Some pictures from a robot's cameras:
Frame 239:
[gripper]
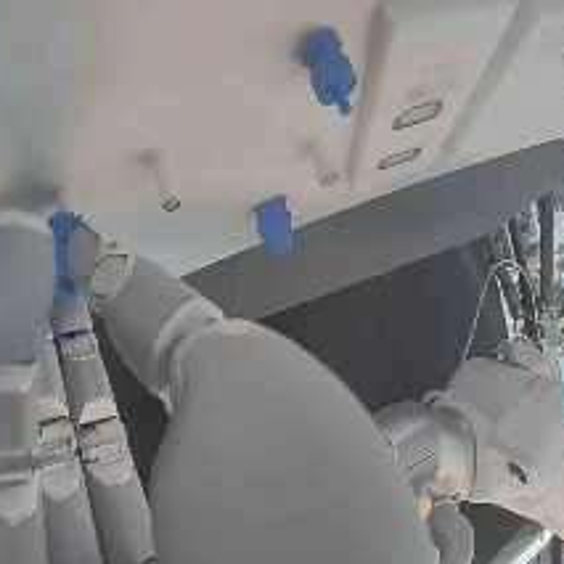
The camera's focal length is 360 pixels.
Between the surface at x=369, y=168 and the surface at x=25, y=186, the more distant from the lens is the surface at x=369, y=168.
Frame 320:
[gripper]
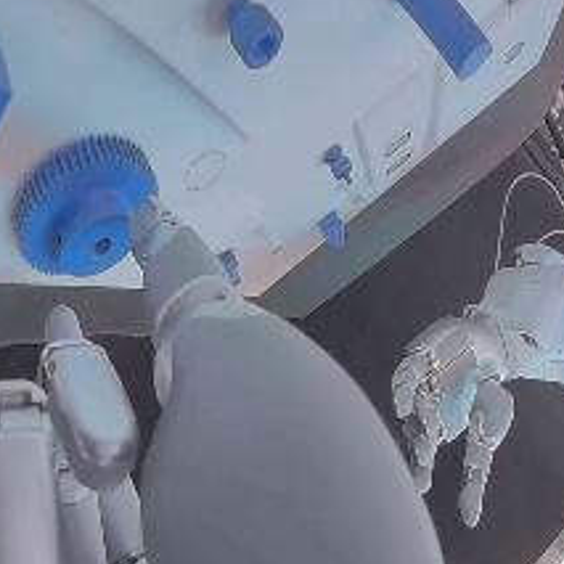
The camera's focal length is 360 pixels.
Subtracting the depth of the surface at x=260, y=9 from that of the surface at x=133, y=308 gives 159 millimeters.
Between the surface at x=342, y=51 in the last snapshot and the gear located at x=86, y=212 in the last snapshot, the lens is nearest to the gear located at x=86, y=212 in the last snapshot.
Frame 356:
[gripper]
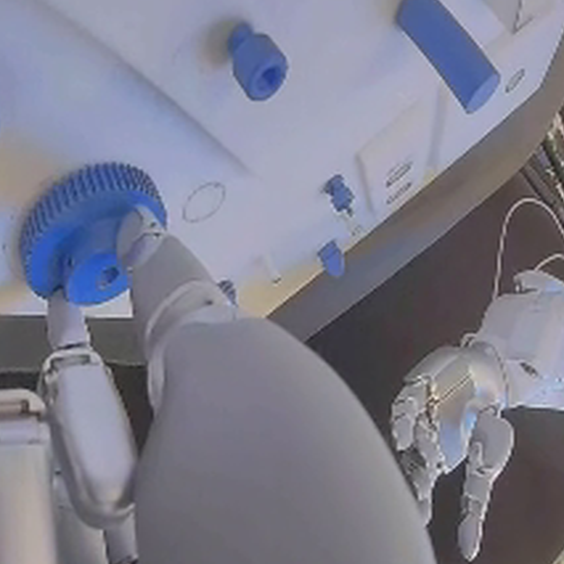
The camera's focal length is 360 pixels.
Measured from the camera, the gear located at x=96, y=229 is 109 millimeters away.
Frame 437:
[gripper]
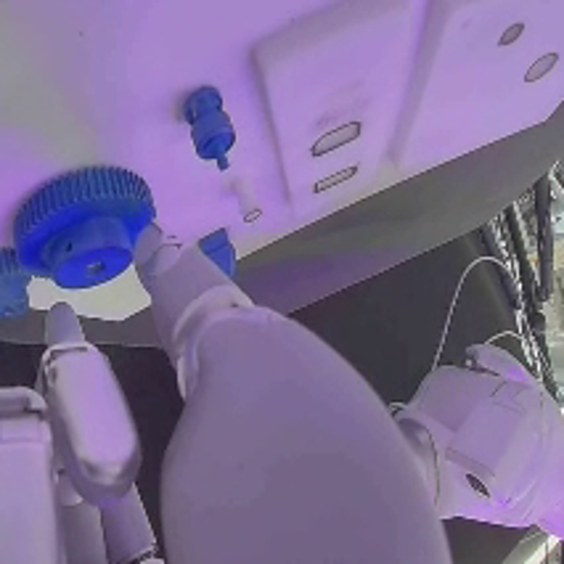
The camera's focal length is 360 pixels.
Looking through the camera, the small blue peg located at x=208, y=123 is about 108 millimeters away.
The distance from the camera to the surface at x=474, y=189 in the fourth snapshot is 370 millimeters.
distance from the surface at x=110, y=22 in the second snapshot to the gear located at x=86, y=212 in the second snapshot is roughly 53 millimeters
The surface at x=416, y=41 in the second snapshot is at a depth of 178 millimeters.
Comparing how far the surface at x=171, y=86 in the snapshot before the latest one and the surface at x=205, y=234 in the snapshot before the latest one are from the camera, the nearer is the surface at x=171, y=86 in the snapshot before the latest one.
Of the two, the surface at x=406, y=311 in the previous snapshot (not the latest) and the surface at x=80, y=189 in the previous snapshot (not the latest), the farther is the surface at x=406, y=311 in the previous snapshot (not the latest).
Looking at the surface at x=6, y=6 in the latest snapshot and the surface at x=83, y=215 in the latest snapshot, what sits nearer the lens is the surface at x=6, y=6 in the latest snapshot.
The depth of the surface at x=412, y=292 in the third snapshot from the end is 822 millimeters.
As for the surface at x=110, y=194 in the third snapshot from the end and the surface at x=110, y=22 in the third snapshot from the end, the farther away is the surface at x=110, y=194 in the third snapshot from the end.
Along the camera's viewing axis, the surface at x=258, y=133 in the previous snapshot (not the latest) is 133 millimeters out.
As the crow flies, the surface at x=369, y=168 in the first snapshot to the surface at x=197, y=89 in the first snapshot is 113 millimeters.
